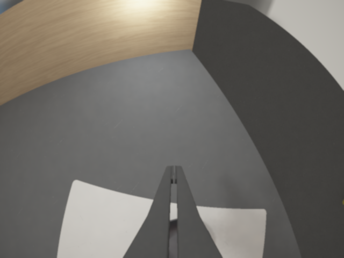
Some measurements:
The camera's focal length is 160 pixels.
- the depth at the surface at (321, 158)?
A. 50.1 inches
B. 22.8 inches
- A. 50.1 inches
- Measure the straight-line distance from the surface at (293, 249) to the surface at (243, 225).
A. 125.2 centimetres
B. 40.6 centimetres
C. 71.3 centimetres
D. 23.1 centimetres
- D. 23.1 centimetres
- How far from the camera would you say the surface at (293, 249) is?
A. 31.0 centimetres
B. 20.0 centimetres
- A. 31.0 centimetres
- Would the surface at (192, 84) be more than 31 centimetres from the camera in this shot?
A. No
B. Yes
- B. Yes
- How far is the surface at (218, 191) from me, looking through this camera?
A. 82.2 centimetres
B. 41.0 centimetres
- B. 41.0 centimetres
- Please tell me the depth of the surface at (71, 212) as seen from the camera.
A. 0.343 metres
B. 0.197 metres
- A. 0.343 metres
